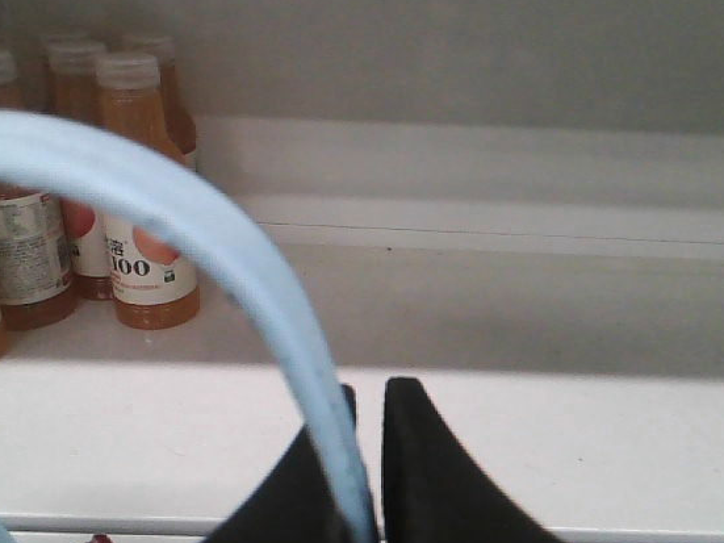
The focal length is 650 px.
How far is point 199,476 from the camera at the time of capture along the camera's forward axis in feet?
1.237

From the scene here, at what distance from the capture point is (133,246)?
0.462 meters

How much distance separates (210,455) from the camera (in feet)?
1.282

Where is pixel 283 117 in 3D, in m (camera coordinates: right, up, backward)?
(-0.073, 0.144, -0.601)

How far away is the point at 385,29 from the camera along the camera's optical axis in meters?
0.571

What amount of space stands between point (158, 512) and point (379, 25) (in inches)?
16.83

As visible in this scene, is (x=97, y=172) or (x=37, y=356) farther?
(x=37, y=356)

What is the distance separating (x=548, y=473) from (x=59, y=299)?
0.374 metres

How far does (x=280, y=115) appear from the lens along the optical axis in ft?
1.969

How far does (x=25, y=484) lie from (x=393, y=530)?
0.352m

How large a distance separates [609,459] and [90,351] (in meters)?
0.364

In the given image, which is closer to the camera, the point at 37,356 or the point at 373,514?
the point at 373,514

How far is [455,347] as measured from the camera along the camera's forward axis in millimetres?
501

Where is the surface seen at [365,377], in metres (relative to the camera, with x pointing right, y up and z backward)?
(0.003, -0.077, -0.466)

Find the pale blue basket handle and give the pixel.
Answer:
(188,224)

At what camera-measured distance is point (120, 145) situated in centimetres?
8.7

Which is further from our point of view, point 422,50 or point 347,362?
point 422,50

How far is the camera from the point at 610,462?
404 millimetres
